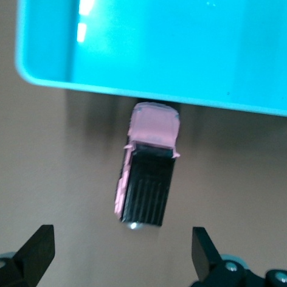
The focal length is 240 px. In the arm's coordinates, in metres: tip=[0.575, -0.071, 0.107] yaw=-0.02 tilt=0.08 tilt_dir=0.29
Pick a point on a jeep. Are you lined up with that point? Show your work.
Jeep: at (148, 175)
Where the gripper would land: (123, 199)
Offset right in the picture ≈ 0.026 m
Offset up in the picture ≈ 0.023 m
Picture right, in the arm's axes = (cos(yaw), sin(yaw)) = (cos(-0.02), sin(-0.02)) = (1.000, -0.020)
Picture up, in the arm's axes = (-sin(yaw), cos(yaw)) = (0.020, 1.000)
Move = offset right × picture right + offset up × picture up = 0.026 × (1.000, -0.020) + 0.023 × (0.020, 1.000) = (0.026, 0.022) m
Goal = tip + move = (0.575, -0.071) + (0.026, 0.022) = (0.601, -0.049) m
Length of the move = √(0.026² + 0.022²) = 0.034 m
Lined up (within 0.02 m)? 0.034 ≥ 0.02, so no
